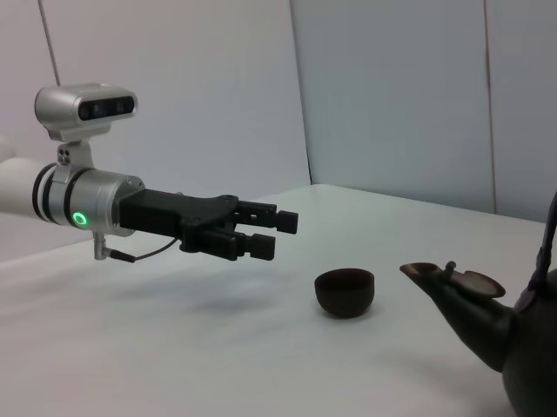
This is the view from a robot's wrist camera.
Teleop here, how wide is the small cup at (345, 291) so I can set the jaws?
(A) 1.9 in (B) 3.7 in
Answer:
(A) 1.9 in
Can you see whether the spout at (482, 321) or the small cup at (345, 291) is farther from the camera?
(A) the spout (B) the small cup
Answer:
(B) the small cup
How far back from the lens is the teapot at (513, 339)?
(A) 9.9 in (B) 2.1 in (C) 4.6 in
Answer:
(A) 9.9 in
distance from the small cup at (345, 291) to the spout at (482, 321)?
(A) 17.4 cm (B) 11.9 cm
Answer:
(A) 17.4 cm
